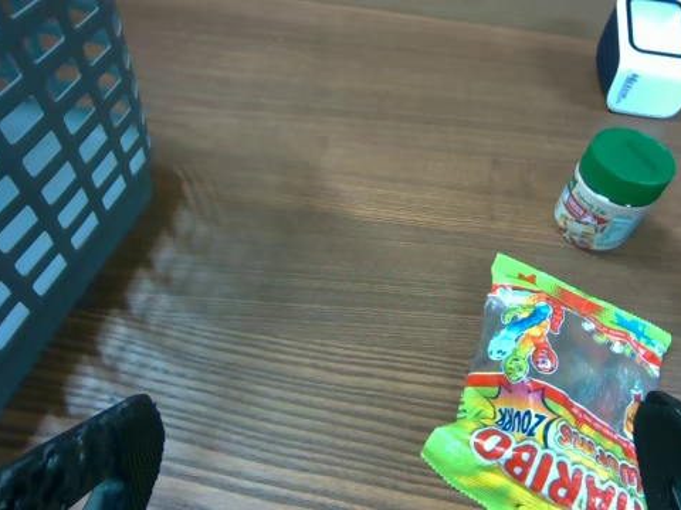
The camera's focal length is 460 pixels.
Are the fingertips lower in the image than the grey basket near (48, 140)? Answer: Yes.
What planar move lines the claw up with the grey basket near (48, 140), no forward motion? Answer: 0.196m to the left, then 0.018m up.
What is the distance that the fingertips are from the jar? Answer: 0.310m.
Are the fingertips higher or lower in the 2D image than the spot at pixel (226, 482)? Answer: Higher.
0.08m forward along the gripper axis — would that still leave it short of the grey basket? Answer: Yes.
